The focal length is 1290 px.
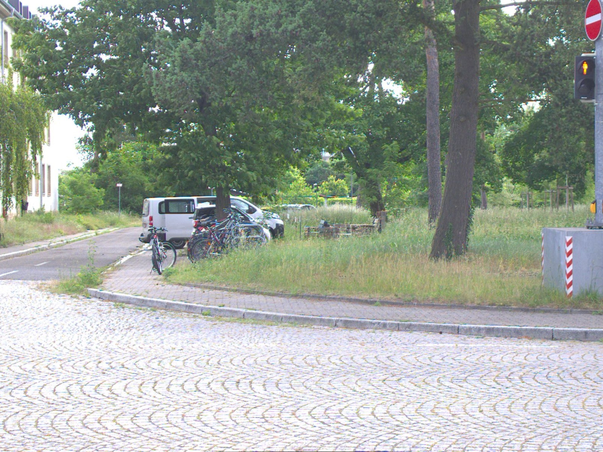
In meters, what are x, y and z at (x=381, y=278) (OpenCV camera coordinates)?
(1.27, 0.82, 20.54)

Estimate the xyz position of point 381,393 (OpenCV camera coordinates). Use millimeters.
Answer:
(633, 1318, 10205)

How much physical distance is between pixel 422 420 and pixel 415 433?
45 centimetres

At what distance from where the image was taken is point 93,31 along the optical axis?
37351mm

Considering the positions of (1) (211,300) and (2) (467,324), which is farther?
(1) (211,300)

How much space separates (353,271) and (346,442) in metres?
15.6

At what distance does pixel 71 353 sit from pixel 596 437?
20.6ft

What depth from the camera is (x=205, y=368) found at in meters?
11.6

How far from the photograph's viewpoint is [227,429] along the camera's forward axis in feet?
28.5

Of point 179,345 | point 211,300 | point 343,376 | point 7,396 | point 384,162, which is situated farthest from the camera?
point 384,162

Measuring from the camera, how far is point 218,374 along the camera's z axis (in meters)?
11.3

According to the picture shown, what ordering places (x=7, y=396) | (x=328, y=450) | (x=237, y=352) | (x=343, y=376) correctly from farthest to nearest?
(x=237, y=352) → (x=343, y=376) → (x=7, y=396) → (x=328, y=450)

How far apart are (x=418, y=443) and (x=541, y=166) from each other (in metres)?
60.2

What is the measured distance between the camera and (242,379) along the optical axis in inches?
431

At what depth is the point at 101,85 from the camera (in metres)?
37.2

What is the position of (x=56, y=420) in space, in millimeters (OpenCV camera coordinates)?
(-1734, 1365, 9136)

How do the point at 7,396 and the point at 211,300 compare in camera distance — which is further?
the point at 211,300

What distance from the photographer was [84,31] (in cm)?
3705

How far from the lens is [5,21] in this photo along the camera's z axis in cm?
6721

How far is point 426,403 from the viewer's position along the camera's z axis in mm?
9650

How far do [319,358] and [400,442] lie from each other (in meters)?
4.28

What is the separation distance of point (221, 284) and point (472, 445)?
14.3 metres

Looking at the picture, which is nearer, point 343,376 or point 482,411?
point 482,411
